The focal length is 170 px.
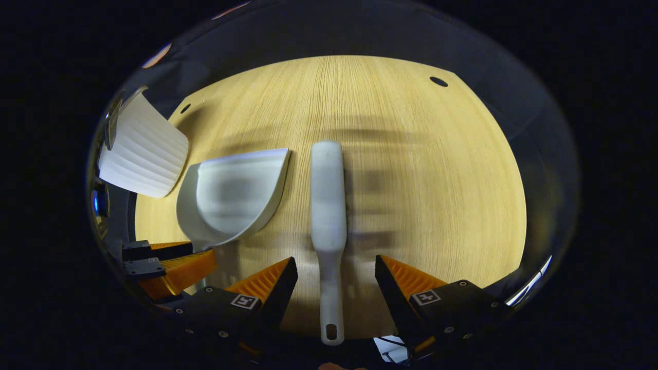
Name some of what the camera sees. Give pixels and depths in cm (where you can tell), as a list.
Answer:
- garbage bin [141, 149]
- desktop [437, 195]: 17.1 cm
- broom [328, 205]
- dustpan [234, 197]: 19.7 cm

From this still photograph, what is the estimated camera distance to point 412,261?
0.15 metres

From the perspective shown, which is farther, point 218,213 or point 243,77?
point 243,77

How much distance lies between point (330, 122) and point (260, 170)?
0.408 feet

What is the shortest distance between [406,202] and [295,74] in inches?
14.36

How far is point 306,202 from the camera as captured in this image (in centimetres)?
18.5

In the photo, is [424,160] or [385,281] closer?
[385,281]

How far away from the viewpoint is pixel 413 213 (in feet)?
0.55

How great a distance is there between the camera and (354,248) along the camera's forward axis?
16.3 cm

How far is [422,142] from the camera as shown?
195 millimetres

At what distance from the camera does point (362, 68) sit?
27.2 centimetres

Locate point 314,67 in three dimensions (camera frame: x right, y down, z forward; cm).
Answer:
(-3.5, -32.5, 28.6)

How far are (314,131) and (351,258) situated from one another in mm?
187

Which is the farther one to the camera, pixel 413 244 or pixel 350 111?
pixel 350 111

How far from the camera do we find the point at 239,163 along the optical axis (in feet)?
0.69

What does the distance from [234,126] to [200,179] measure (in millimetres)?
121

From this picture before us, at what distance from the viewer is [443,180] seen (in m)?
0.18

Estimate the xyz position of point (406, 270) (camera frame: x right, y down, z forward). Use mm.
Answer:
(61, 72, 105)
